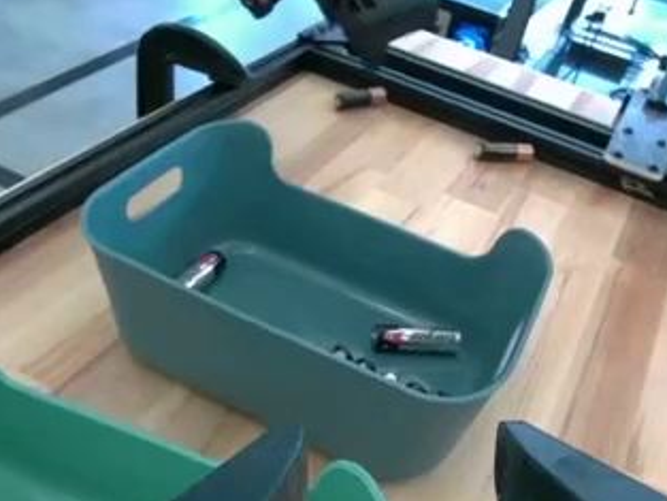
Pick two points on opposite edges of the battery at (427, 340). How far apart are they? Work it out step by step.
True size: about 4.9 cm
Edge pixels: (371, 337), (458, 343)
Size in the image = sqrt((458 - 371)^2 + (343 - 337)^2) = 87 px
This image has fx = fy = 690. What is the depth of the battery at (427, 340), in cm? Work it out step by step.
Depth = focal length * true size / size in the image = 690 * 4.9 / 87 = 38.9 cm
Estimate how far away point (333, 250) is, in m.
0.410
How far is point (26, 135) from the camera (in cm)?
198.3
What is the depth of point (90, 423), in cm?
26.2
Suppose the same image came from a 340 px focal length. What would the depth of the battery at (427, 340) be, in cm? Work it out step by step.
Depth = focal length * true size / size in the image = 340 * 4.9 / 87 = 19.1 cm
